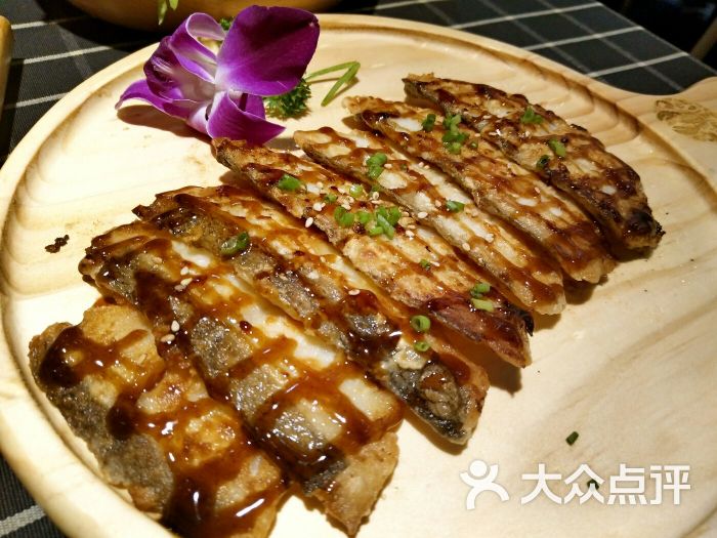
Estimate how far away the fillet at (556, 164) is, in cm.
21.1
